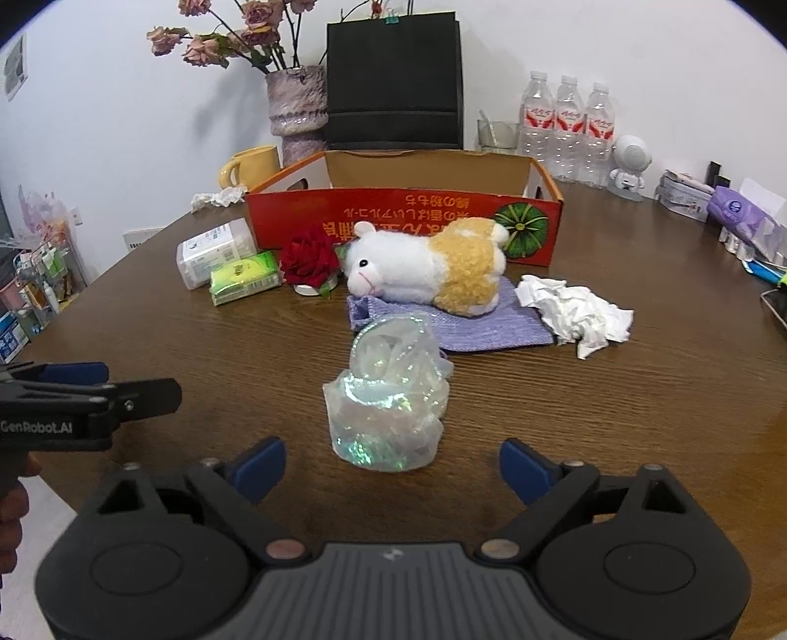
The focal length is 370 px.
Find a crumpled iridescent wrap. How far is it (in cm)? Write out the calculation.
Location: (386, 409)
Edges: (376, 471), (395, 314)
Span in pixels = sqrt((395 - 376)^2 + (471 - 314)^2) = 158 px
Actual span ≈ 7.1 cm
Distance from the camera = focal length * actual span / span in pixels = 370 * 7.1 / 158 = 16.6 cm
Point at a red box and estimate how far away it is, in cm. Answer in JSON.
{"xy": [404, 222], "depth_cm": 34.2}
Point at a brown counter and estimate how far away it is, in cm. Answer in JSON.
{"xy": [640, 394], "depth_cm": 21.3}
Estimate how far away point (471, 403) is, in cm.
21.7
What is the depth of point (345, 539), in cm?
15.8
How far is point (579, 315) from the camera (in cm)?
23.8
